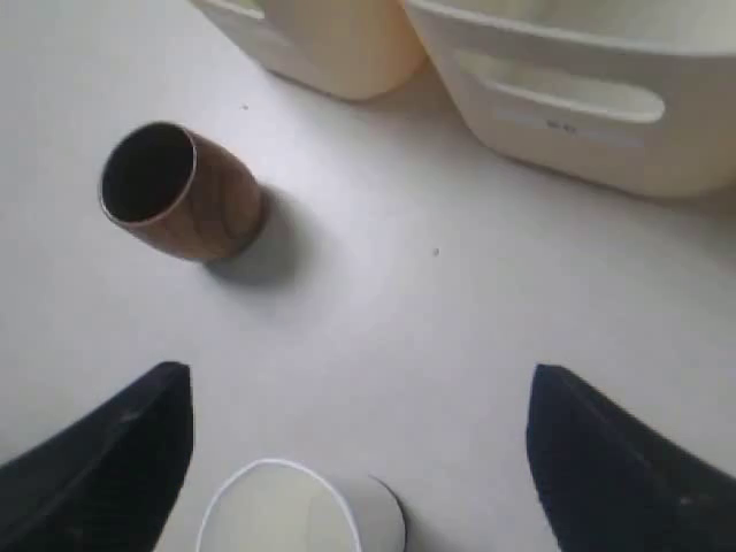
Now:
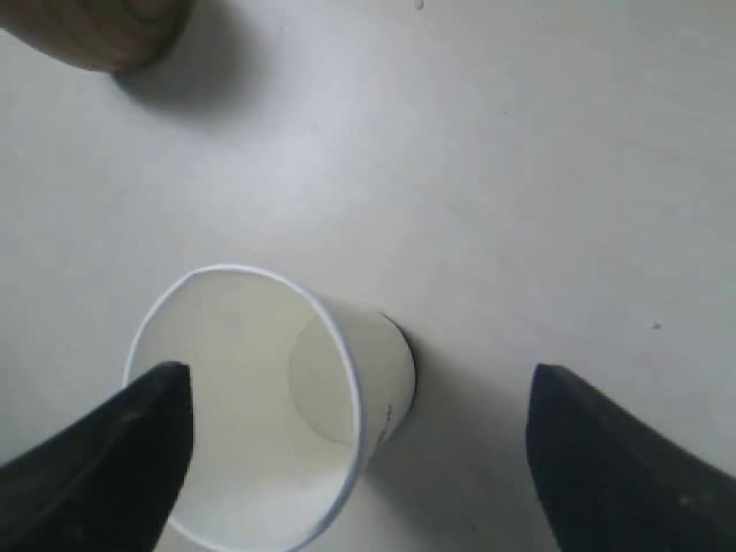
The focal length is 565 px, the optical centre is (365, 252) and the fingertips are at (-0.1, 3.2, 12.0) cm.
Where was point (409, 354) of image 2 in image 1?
[401, 519]
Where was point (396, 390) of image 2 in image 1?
[391, 549]
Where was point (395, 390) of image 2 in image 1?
[390, 549]
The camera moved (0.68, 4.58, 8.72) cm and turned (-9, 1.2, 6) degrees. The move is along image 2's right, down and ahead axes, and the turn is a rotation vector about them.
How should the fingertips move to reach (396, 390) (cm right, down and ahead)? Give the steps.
Match in image 1: (391, 549)
Lens distortion: small
Without the rotation = (391, 549) rotated by (9, -1.2, -6) degrees = (402, 440)
Disparity in y = 440 - 390 = 50 px
Pixels from centre = 440 - 252 = 188 px
Depth = (focal length * move down - pixels from centre * move ahead) / disparity = (565 * 4.58 - 188 * 8.72) / 50 = (2587.7 - 1639.36) / 50 = 948.34 / 50 = 19.0 cm
Right of the camera = (x - centre x) * depth / focal length = (396 - 365) * 19.0 / 565 = 1.0 cm
Down from the camera = (y - centre y) * depth / focal length = (390 - 252) * 19.0 / 565 = 4.6 cm
Offset = (right, down, depth) - fingertips = (1.0, 4.6, 19.0) - (-0.1, 3.2, 12.0) = (1.1, 1.4, 7.0) cm
Would the fingertips close on that exact spot? no
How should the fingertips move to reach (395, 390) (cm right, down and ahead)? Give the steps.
Match in image 1: (390, 549)
Lens distortion: small
Without the rotation = (390, 549) rotated by (9, -1.2, -6) degrees = (401, 440)
Disparity in y = 440 - 390 = 50 px
Pixels from centre = 440 - 252 = 188 px
Depth = (focal length * move down - pixels from centre * move ahead) / disparity = (565 * 4.58 - 188 * 8.72) / 50 = (2587.7 - 1639.36) / 50 = 948.34 / 50 = 19.0 cm
Right of the camera = (x - centre x) * depth / focal length = (395 - 365) * 19.0 / 565 = 1.0 cm
Down from the camera = (y - centre y) * depth / focal length = (390 - 252) * 19.0 / 565 = 4.6 cm
Offset = (right, down, depth) - fingertips = (1.0, 4.6, 19.0) - (-0.1, 3.2, 12.0) = (1.1, 1.4, 7.0) cm
Would the fingertips close on that exact spot? no
